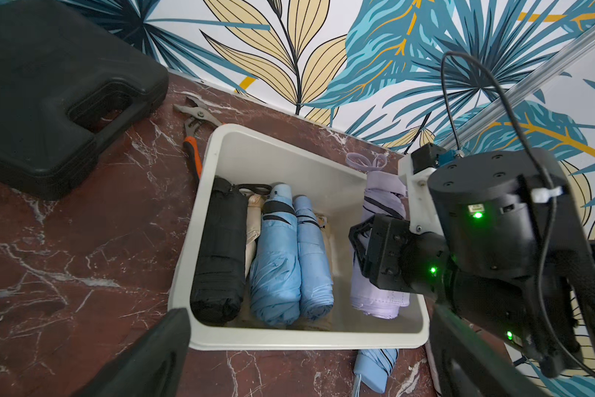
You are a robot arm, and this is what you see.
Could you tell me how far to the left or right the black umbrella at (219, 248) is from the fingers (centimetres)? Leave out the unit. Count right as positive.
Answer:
-8.9
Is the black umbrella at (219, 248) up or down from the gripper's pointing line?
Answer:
down
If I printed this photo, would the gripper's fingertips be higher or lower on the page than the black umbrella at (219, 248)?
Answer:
lower
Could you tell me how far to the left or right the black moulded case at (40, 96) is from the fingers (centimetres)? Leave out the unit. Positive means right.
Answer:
-30.0
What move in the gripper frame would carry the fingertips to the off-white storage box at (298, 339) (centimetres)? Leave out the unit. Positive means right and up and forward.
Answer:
(-0.7, -12.6, 6.9)
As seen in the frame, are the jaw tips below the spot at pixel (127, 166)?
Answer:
yes
